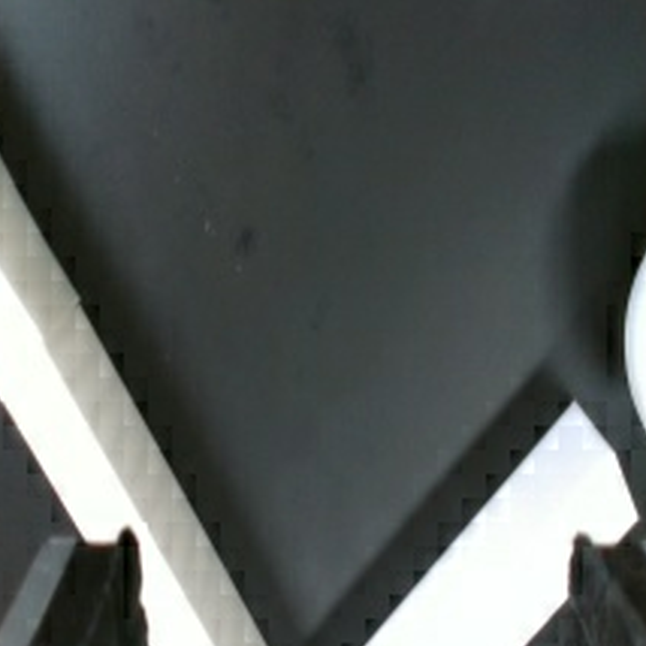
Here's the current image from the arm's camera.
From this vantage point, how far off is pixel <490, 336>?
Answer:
20.7cm
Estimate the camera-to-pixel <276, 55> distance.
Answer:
18.5cm
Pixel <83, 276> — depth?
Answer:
19.6cm
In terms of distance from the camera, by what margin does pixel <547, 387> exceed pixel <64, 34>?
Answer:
3.1cm
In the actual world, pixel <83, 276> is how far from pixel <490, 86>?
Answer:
17.0cm
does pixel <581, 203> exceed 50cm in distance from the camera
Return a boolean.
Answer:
False
